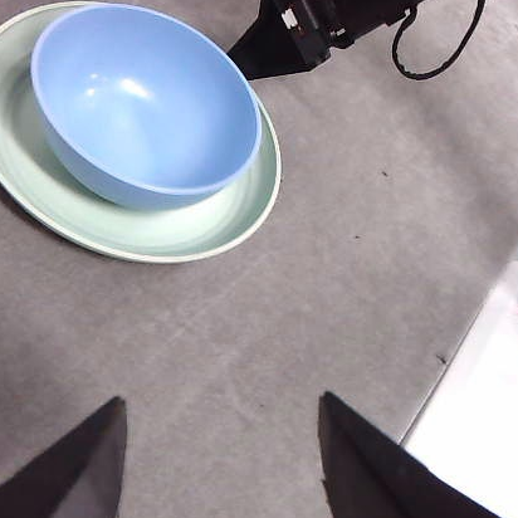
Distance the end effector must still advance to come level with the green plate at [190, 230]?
Approximately 24.9 centimetres

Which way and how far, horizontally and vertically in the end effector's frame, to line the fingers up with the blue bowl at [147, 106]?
5.4 centimetres left, 4.2 centimetres up

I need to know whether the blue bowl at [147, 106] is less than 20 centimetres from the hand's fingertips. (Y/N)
N

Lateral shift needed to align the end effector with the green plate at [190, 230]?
2.3 centimetres left

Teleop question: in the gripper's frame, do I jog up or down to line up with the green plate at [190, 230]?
Down

